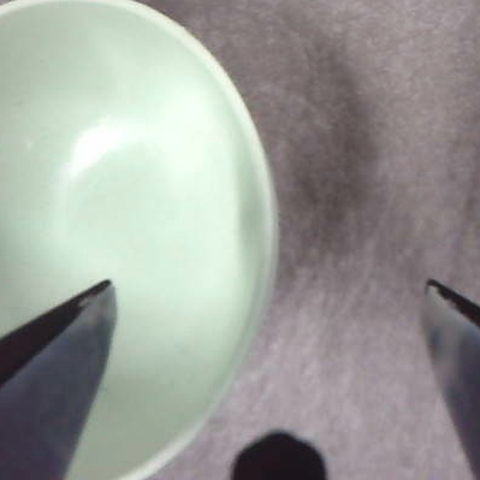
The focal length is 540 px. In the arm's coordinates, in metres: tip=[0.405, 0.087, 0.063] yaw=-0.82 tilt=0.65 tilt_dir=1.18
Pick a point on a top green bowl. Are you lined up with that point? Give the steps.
Top green bowl: pixel (70, 146)
Spot straight below the gripper: (270, 294)
Error right in the image ≈ -0.089 m
Error up in the image ≈ 0.054 m
Image right, in the arm's axes = (cos(yaw), sin(yaw)) = (cos(-0.82), sin(-0.82)) = (0.682, -0.731)
Image up, in the arm's axes = (-sin(yaw), cos(yaw)) = (0.731, 0.682)
Move = error right × image right + error up × image up = -0.089 × (0.682, -0.731) + 0.054 × (0.731, 0.682) = (-0.021, 0.102) m
New position = tip + move = (0.405, 0.087) + (-0.021, 0.102) = (0.384, 0.189) m
Distance to move = √((-0.021)² + 0.102²) = 0.104 m
Lined up (within 0.02 m)? 0.104 ≥ 0.02, so no
